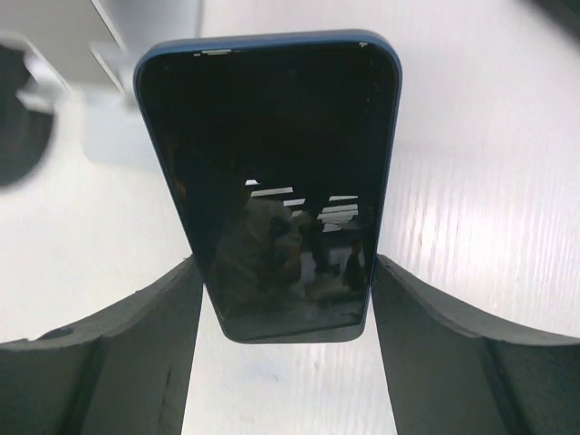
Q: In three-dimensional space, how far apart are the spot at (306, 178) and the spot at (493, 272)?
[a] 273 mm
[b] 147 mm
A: b
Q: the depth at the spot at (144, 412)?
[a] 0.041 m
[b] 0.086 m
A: b
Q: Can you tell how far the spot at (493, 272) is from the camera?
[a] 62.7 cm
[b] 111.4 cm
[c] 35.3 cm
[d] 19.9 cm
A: d
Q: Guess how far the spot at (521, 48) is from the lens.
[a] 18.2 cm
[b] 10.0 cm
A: a
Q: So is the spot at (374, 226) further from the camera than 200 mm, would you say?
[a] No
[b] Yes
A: a
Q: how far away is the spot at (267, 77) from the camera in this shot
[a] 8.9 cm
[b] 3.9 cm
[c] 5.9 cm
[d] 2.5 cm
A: a
